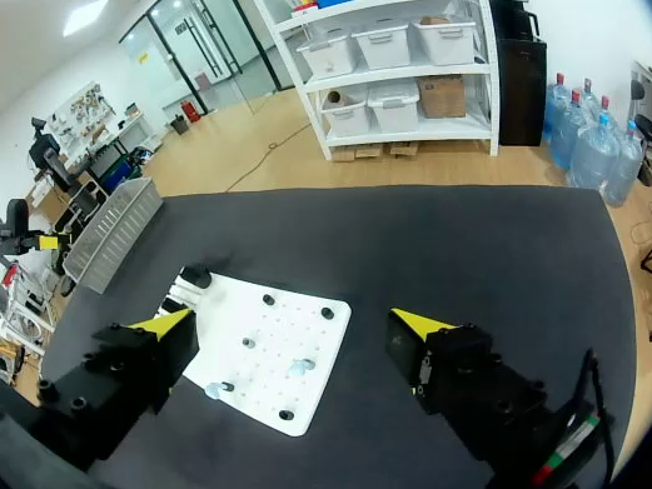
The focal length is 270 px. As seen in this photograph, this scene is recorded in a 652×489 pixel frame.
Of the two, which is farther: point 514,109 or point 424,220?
point 514,109

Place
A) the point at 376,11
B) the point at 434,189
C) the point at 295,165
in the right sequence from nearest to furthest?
the point at 434,189 < the point at 376,11 < the point at 295,165

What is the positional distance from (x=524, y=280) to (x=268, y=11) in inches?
61.81

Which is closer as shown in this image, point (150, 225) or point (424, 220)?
point (424, 220)

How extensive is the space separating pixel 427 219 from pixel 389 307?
0.129 meters

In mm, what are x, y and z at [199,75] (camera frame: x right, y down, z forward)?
(-1959, -2656, 3203)

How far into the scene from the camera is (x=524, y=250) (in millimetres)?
254

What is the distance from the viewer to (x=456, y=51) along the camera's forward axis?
0.906 m

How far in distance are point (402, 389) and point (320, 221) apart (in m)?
0.255

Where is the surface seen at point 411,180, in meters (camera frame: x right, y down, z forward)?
(0.496, -0.359, 1.444)

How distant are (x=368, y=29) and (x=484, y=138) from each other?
912 mm

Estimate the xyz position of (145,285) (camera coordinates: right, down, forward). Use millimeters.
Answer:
(-347, 89, 426)

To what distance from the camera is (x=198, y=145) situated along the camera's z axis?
9.497 ft

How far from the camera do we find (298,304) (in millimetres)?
309

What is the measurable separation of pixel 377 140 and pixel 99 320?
64.66 inches

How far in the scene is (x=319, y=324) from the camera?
285 mm

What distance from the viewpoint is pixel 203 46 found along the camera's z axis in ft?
9.123

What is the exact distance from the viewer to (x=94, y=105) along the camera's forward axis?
8.390 feet

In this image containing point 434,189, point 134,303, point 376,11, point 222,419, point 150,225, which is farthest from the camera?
point 376,11

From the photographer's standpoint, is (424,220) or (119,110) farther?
(119,110)

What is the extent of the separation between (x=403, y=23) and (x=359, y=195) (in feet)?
4.266

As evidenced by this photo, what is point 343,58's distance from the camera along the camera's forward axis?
3.855 feet

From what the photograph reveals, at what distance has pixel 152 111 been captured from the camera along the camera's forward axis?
358.8 centimetres
